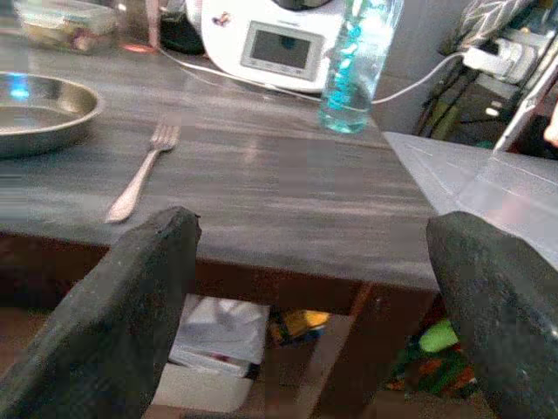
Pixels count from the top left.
> Is the fork at <142, 170> nearer to the point the photo was taken from than the surface at <340, 129>?
yep
> Say whether the surface at <332, 243> sits closer to the lens than the surface at <22, 19> does.
yep
> which of the surface at <524, 258> and the surface at <46, 85> does the camera see from farther away
Looks like the surface at <46, 85>.
> In this picture, how far from the camera is the surface at <270, 212>? Answer in centimetres. A rough figure will do.
29 centimetres from the camera.
> Looking at this photo, what's the depth of the surface at <297, 85>? Answer in centimetres. A rough figure will do.
Its depth is about 56 centimetres.
> How far do you reckon the surface at <297, 85> is from the fork at <142, 170>? Answer in centimetres. A rough figure will do.
34 centimetres or so.
